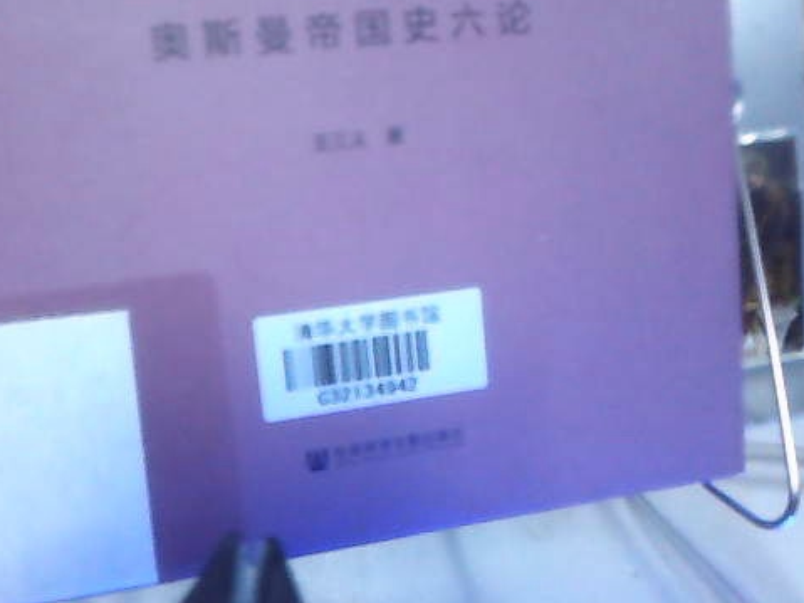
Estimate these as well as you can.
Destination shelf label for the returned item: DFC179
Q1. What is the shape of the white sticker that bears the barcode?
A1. The sticker is rectangular with slightly rounded corners.

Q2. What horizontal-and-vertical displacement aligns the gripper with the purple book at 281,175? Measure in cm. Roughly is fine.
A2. right: 0 cm, up: 3 cm

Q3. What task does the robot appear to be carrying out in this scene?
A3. The robot appears to be approaching or inspecting a library book.

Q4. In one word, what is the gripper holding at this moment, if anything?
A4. Nothing

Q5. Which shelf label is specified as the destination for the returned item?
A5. Shelf label DFC179

